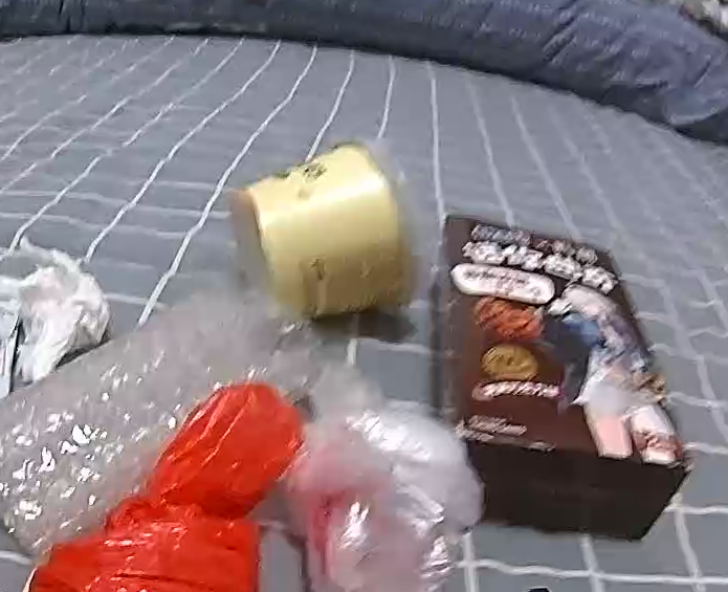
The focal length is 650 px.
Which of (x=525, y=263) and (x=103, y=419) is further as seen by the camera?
(x=525, y=263)

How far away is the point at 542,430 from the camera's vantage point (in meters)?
0.21

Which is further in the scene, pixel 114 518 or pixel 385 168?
pixel 385 168

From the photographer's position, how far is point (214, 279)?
331mm

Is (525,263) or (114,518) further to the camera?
(525,263)

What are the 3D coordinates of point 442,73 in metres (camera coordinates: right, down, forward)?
(0.108, -0.293, 0.811)

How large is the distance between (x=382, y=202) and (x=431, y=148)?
306 mm

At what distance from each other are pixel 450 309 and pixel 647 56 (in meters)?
0.74

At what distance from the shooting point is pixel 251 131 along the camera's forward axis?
1.762 ft

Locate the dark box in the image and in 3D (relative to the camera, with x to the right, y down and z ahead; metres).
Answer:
[557, 363], at (0.074, 0.023, 0.238)

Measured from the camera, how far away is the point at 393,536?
16.9cm

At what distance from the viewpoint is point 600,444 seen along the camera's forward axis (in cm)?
20.7

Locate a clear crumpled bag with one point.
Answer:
(379,507)

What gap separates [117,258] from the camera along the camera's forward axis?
1.101ft

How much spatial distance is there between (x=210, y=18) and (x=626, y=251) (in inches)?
25.75

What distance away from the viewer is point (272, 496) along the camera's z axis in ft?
0.72

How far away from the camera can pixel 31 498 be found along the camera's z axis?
177mm

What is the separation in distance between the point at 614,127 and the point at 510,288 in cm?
59.0

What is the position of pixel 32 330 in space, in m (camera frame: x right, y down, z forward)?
(-0.143, 0.011, 0.255)
